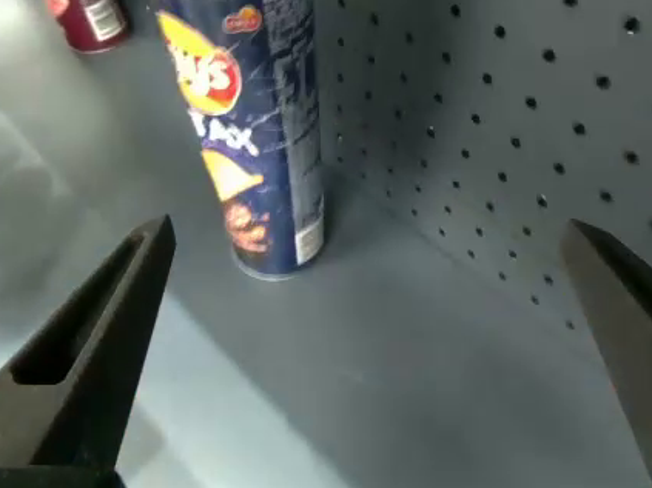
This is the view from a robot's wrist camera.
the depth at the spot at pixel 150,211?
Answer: ~37.9 centimetres
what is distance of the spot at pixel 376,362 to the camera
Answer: ~31.3 centimetres
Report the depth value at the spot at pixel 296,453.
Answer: ~28.8 centimetres
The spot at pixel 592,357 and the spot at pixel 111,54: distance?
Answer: ~47.8 centimetres
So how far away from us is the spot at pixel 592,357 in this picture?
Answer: ~30.4 centimetres
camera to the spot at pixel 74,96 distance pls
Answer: ~45.3 centimetres
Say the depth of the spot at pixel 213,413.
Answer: ~30.0 centimetres
